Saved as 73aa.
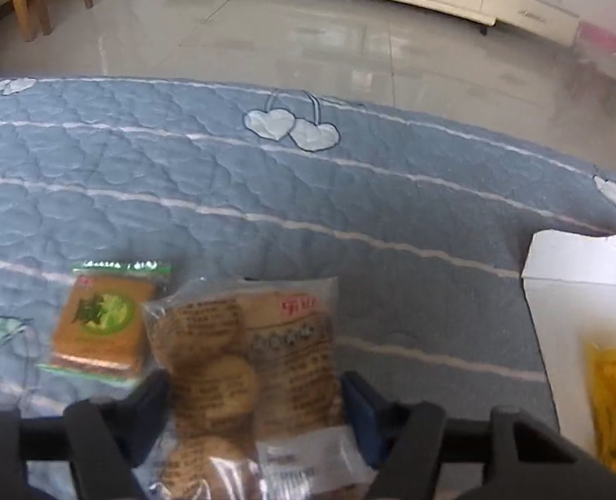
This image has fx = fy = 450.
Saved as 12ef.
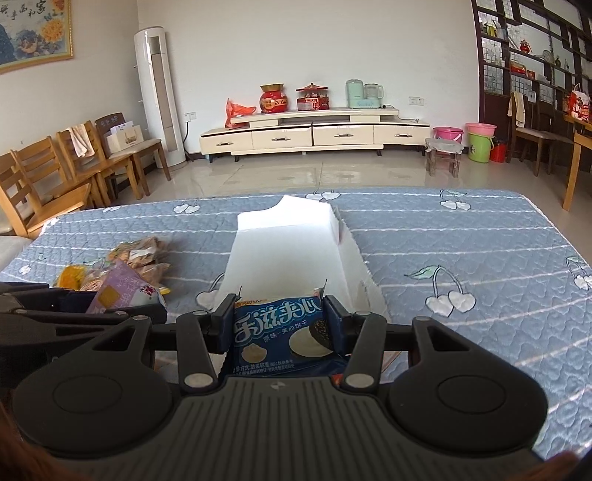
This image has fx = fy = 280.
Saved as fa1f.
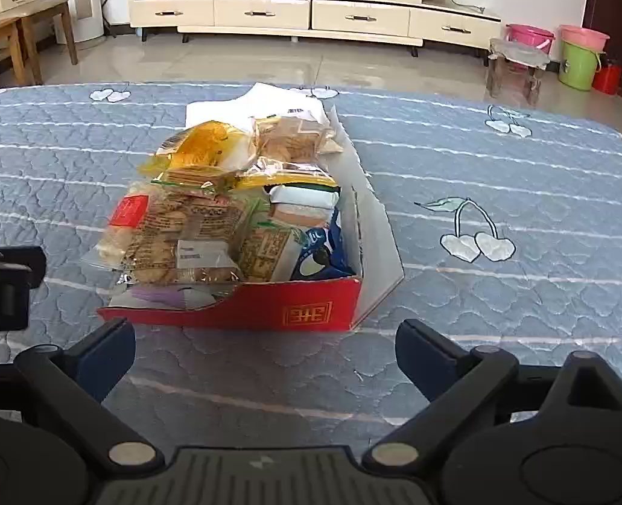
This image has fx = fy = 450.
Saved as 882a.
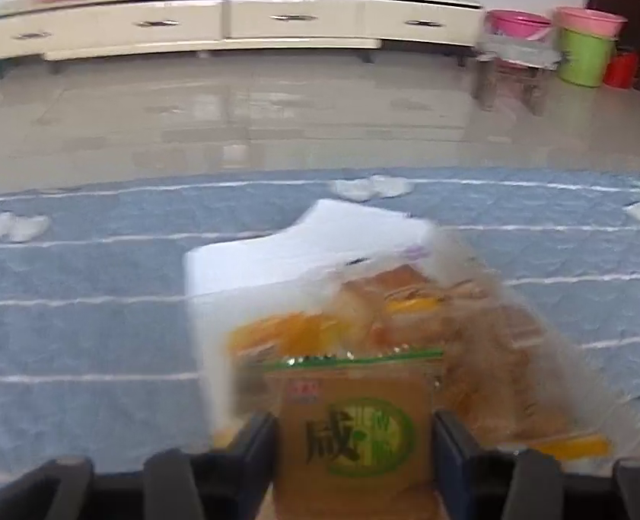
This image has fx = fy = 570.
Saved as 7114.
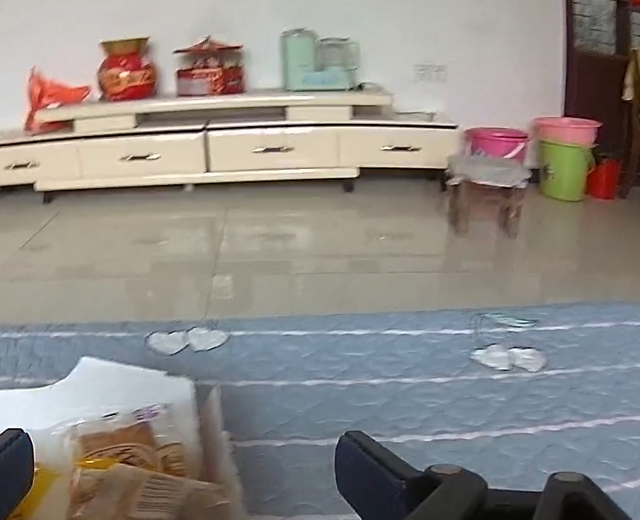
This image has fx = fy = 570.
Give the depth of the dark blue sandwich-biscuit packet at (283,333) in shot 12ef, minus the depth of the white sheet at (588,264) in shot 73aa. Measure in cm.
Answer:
-11.5cm
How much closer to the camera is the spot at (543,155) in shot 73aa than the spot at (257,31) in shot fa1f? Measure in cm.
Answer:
199.0cm
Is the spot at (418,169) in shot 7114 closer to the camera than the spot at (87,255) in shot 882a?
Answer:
no
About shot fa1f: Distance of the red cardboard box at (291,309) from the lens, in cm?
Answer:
~25.6cm
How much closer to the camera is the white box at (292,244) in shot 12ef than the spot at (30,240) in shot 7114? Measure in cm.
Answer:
163.8cm
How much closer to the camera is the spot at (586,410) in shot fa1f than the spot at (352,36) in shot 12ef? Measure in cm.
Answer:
211.7cm
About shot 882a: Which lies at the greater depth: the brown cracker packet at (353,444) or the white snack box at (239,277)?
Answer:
the white snack box
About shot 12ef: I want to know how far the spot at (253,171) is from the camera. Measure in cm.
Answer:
~255.8cm
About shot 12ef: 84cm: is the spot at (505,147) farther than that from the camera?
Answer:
yes
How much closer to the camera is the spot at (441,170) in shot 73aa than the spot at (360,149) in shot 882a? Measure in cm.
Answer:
141.7cm
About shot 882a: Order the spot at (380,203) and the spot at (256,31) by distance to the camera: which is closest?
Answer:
the spot at (380,203)
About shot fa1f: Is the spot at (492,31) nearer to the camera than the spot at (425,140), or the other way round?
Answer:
the spot at (425,140)
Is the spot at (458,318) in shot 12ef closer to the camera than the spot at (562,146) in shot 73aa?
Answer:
yes
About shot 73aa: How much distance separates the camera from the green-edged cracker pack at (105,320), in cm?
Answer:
~16.7cm
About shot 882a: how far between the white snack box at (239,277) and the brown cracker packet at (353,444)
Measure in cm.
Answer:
~22.9cm
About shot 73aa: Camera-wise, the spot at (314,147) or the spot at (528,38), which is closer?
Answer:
the spot at (314,147)
